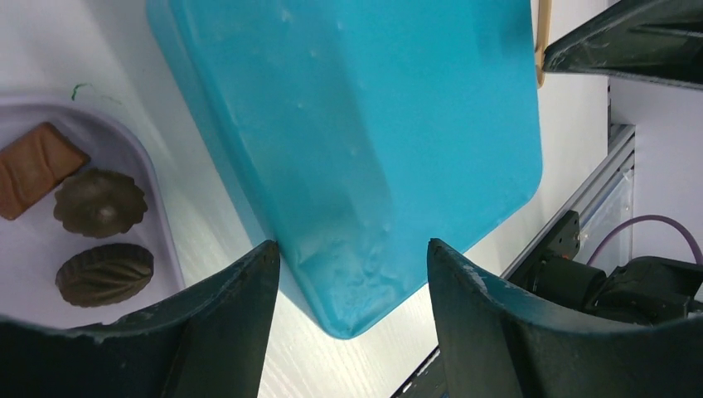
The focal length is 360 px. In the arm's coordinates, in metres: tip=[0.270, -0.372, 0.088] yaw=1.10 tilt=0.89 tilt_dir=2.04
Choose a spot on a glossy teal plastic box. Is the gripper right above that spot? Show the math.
Glossy teal plastic box: at (362, 99)
Going straight down, the gripper lands at: (333, 236)
Offset right in the picture ≈ 0.015 m
Offset up in the picture ≈ 0.060 m
Picture right, in the arm's axes = (cos(yaw), sin(yaw)) = (cos(1.10), sin(1.10)) = (0.454, 0.891)
Picture up, in the arm's axes = (-sin(yaw), cos(yaw)) = (-0.891, 0.454)
Move = offset right × picture right + offset up × picture up = 0.015 × (0.454, 0.891) + 0.060 × (-0.891, 0.454) = (-0.047, 0.041) m
Goal = tip + move = (0.270, -0.372) + (-0.047, 0.041) = (0.223, -0.331) m
Distance to move = √((-0.047)² + 0.041²) = 0.062 m
Lined up (within 0.02 m)? 0.062 ≥ 0.02, so no
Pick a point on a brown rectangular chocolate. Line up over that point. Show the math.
Brown rectangular chocolate: at (40, 159)
Going straight down, the gripper lands at: (333, 236)
Offset right in the picture ≈ -0.099 m
Offset up in the picture ≈ 0.037 m
Picture right, in the arm's axes = (cos(yaw), sin(yaw)) = (cos(1.10), sin(1.10)) = (0.454, 0.891)
Picture up, in the arm's axes = (-sin(yaw), cos(yaw)) = (-0.891, 0.454)
Move = offset right × picture right + offset up × picture up = -0.099 × (0.454, 0.891) + 0.037 × (-0.891, 0.454) = (-0.078, -0.071) m
Goal = tip + move = (0.270, -0.372) + (-0.078, -0.071) = (0.192, -0.443) m
Distance to move = √((-0.078)² + (-0.071)²) = 0.105 m
Lined up to begin with (within 0.02 m)? 0.105 ≥ 0.02, so no
